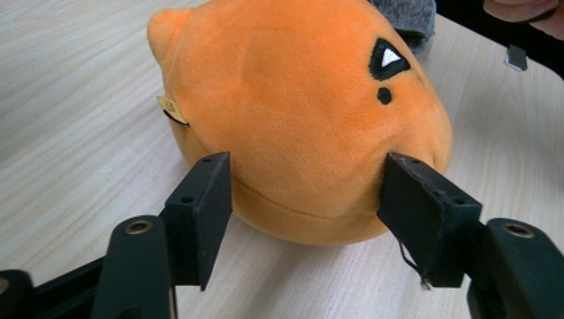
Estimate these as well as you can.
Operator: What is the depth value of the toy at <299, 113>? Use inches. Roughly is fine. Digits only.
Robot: 4
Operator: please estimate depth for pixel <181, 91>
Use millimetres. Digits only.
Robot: 111
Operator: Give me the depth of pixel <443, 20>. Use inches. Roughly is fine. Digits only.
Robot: 14
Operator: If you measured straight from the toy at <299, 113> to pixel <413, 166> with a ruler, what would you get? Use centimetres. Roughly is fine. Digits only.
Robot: 5
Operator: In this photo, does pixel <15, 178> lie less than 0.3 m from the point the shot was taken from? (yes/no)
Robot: Yes.
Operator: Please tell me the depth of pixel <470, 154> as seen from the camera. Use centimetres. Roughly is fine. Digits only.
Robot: 23
